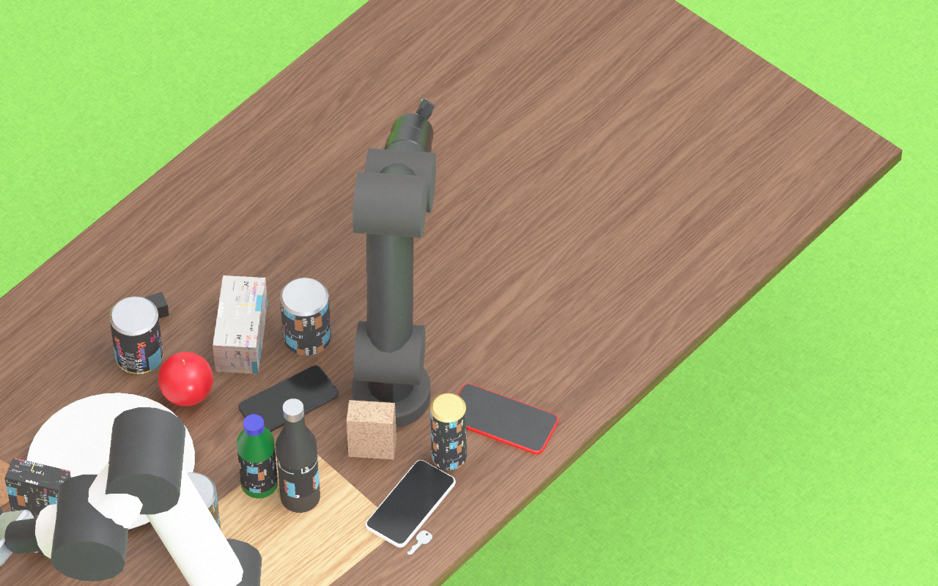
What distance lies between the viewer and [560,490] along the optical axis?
639.0 cm

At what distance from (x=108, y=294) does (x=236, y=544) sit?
0.628m

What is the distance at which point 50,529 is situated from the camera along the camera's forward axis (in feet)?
16.016

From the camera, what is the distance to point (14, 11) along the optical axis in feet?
23.261

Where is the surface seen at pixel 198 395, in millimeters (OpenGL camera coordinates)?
(-410, -156, -5409)

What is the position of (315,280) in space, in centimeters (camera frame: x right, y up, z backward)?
(-23.5, 2.0, -545.8)

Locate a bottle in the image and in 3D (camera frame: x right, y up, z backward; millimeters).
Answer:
(297,461), at (-251, -246, -5223)

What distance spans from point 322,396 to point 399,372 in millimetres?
175

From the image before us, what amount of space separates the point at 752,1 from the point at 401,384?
196.8 cm

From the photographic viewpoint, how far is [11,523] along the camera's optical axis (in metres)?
4.967

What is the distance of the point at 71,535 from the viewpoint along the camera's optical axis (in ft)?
15.831

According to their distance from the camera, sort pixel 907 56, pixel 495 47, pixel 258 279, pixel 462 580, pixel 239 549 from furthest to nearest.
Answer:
pixel 907 56 > pixel 462 580 > pixel 495 47 > pixel 258 279 > pixel 239 549

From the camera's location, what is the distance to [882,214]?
22.186 ft

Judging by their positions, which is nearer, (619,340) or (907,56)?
(619,340)

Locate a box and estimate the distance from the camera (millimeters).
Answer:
(240, 324), 5456 millimeters

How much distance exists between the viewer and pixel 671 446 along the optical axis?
6445 millimetres

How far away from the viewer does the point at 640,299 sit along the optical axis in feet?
18.264

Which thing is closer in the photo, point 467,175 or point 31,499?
point 31,499

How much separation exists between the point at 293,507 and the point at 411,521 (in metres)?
0.178
